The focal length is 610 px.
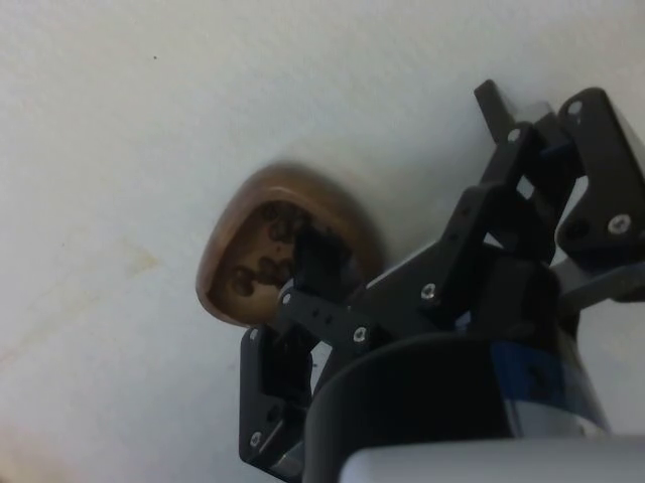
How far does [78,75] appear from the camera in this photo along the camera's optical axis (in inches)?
10.44

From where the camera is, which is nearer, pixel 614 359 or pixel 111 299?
pixel 614 359

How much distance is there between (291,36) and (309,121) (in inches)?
1.37

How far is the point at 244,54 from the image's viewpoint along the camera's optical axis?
0.819 feet

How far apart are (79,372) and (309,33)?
0.790 feet

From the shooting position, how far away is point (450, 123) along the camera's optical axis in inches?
9.92

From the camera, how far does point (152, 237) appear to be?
0.304 m

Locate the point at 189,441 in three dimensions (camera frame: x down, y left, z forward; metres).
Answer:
(0.117, 0.083, 0.380)

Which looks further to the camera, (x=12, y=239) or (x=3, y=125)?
(x=12, y=239)

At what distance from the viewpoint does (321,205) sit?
0.830 feet

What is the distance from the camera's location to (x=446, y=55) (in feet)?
0.782

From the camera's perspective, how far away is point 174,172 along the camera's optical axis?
0.928 feet

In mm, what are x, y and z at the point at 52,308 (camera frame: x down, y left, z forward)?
(31, 148, 338)

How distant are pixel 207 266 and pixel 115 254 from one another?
0.062 meters

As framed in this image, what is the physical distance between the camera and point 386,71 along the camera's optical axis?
0.245 meters

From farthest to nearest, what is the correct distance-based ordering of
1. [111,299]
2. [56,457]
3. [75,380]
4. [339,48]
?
[56,457], [75,380], [111,299], [339,48]

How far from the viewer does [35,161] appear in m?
0.291

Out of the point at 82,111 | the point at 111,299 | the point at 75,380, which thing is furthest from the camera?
the point at 75,380

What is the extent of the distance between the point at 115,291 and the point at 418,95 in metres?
0.187

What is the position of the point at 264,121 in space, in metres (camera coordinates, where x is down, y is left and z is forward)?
(-0.056, 0.026, 0.263)

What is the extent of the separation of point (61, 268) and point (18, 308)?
4.4 cm

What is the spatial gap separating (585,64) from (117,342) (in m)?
0.270

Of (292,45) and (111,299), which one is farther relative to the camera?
(111,299)
